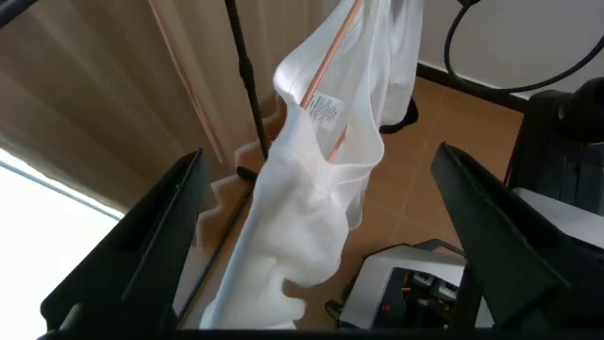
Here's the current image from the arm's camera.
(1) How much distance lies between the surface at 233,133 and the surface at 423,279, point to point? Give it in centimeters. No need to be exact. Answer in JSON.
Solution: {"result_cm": 98}
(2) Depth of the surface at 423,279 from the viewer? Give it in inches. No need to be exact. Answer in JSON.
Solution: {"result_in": 45}
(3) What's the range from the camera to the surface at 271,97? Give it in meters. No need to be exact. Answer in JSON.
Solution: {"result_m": 1.50}
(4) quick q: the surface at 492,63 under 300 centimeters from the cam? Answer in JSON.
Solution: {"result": true}
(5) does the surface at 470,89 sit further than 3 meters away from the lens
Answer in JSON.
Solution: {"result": false}
